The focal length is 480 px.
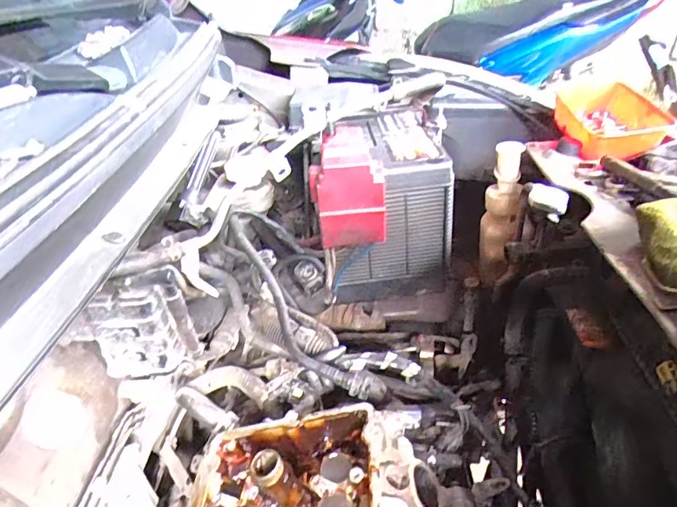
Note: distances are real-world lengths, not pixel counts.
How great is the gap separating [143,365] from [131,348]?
24mm

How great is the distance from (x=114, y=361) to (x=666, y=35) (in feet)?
9.224

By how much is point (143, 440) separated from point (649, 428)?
1.872 ft

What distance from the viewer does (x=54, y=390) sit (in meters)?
0.509

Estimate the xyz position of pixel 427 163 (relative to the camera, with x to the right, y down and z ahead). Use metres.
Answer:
(0.107, -0.109, 0.575)

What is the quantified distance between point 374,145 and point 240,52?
48.8cm

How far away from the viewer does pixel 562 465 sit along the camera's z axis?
0.591m

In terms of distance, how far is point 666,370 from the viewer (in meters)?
0.405

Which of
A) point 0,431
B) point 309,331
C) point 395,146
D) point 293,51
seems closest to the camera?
point 0,431

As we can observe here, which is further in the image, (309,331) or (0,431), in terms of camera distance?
(309,331)

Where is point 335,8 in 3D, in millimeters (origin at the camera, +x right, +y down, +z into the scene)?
(-11, -951, 1852)

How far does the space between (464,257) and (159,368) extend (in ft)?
1.955

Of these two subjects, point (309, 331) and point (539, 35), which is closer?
point (309, 331)

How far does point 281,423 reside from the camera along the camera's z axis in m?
0.481

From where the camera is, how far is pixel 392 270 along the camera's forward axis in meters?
0.645

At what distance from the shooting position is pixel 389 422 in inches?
17.71

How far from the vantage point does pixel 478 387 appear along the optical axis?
0.643m

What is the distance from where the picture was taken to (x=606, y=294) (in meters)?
0.578

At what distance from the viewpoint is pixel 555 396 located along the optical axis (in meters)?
0.639

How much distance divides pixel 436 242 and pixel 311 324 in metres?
0.200

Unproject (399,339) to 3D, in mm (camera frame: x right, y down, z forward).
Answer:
(94, 133, 740)

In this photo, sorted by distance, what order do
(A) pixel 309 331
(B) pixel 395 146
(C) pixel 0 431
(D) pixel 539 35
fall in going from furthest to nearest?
(D) pixel 539 35 > (B) pixel 395 146 > (A) pixel 309 331 > (C) pixel 0 431
